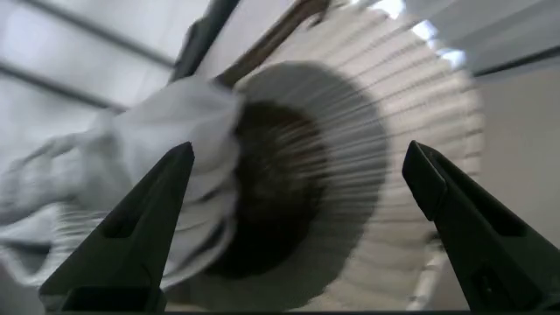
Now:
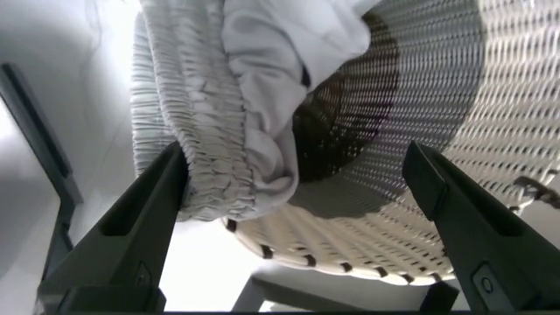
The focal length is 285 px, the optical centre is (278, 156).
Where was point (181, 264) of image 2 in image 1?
out of view
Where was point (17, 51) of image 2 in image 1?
out of view
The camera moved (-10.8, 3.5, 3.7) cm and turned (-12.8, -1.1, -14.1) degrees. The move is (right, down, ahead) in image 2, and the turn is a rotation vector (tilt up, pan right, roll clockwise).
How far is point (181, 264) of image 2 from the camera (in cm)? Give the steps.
In image 1: out of view, so can't triangulate
Depth ≈ 58.9 cm
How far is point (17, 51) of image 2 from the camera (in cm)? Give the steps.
In image 1: out of view, so can't triangulate
Depth ≈ 43.1 cm
